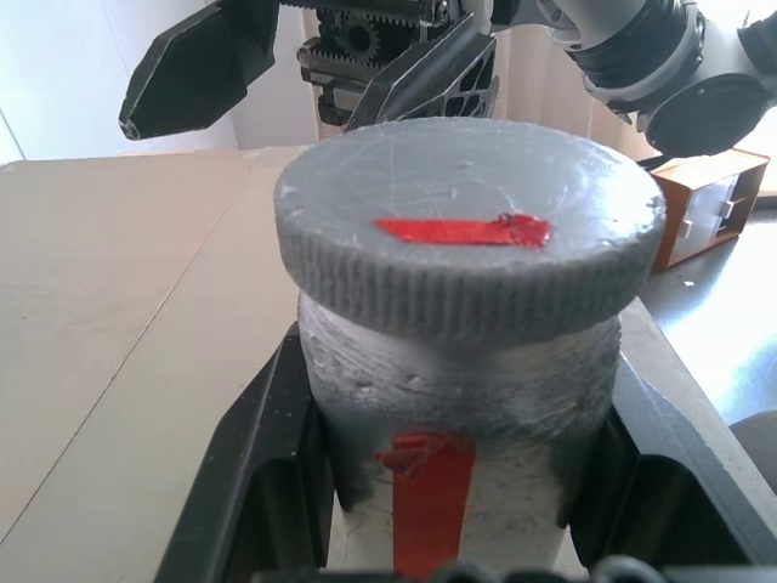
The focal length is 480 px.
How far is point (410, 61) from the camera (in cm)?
11.0
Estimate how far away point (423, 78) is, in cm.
11.1
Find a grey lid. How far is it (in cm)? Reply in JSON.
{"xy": [459, 167], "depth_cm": 6.4}
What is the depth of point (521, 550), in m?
0.071
